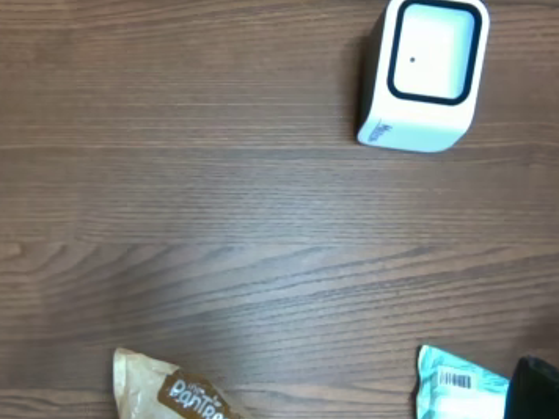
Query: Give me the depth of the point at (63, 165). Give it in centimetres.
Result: 45.1 centimetres
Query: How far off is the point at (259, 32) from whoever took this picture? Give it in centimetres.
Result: 50.4 centimetres
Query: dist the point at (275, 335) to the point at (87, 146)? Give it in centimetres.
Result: 24.3 centimetres
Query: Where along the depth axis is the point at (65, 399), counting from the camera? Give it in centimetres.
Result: 41.4 centimetres
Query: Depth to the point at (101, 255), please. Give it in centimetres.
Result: 44.1 centimetres
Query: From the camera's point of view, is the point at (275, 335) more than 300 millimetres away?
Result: yes
